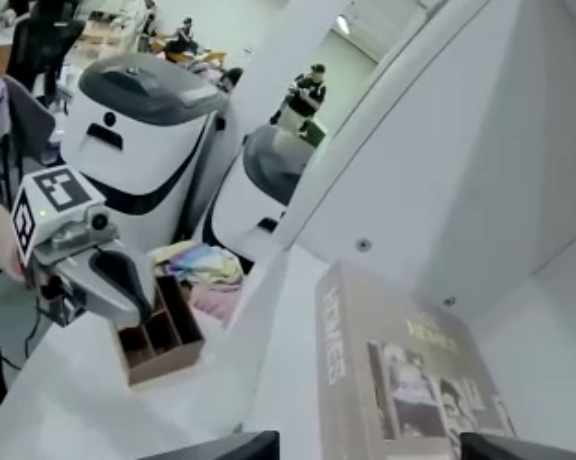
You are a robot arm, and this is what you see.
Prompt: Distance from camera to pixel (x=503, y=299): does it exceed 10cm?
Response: Yes

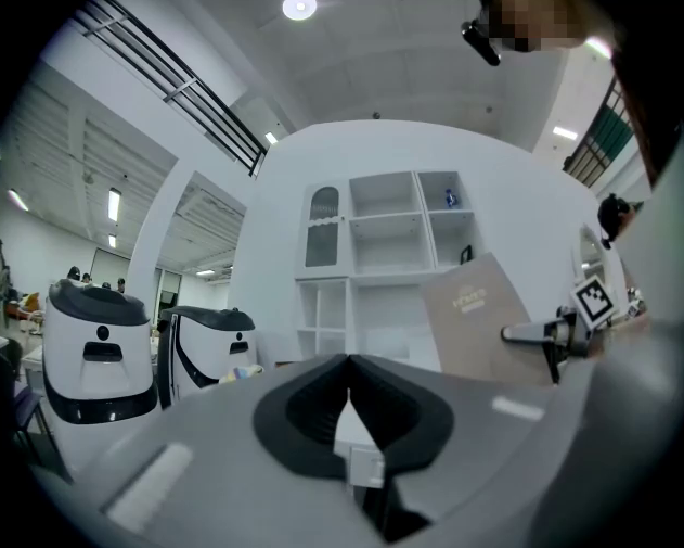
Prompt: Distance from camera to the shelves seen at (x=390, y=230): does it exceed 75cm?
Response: Yes

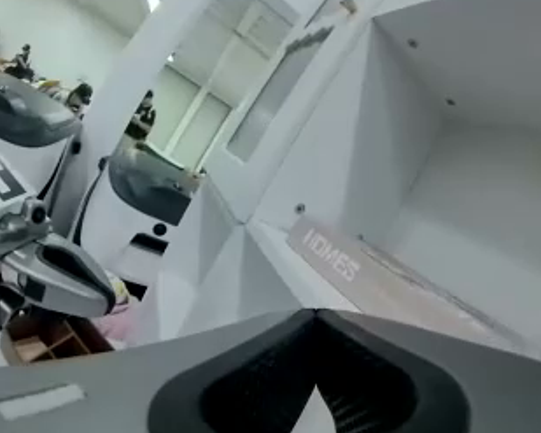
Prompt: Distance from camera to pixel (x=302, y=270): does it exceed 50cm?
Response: No

